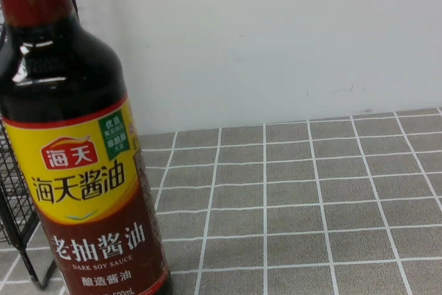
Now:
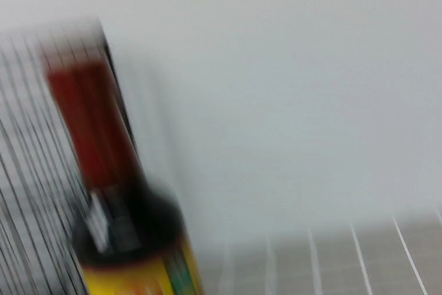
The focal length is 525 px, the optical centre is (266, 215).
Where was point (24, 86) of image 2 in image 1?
out of view
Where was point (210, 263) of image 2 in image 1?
[154, 148]
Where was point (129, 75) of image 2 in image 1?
out of view
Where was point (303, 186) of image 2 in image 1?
[260, 75]
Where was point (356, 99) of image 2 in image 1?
out of view
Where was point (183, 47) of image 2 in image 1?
out of view
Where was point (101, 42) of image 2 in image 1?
out of view
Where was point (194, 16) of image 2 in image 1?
out of view
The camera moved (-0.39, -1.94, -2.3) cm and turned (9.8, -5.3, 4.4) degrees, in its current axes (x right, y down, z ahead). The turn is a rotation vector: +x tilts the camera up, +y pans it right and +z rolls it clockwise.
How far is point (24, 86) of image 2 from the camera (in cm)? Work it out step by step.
Same point in image 1: out of view, so can't triangulate
Depth ≈ 53.9 cm
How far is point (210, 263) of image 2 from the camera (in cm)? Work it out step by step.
Same point in image 1: (154, 148)
Lens distortion: small
With the camera's turn undone = (154, 148) rotated by (-9.8, 5.3, -4.4) degrees = (203, 245)
Disparity in y = 245 − 263 = -18 px
Pixels from centre = 245 − 215 = 30 px
Depth = (focal length × move down − pixels from centre × move ahead) ÷ disparity = (525 × (-1.94) − 30 × (-2.3)) ÷ (-18) = (-1018.5 − (-69)) ÷ (-18) = -949.5 ÷ (-18) = 52.8 cm
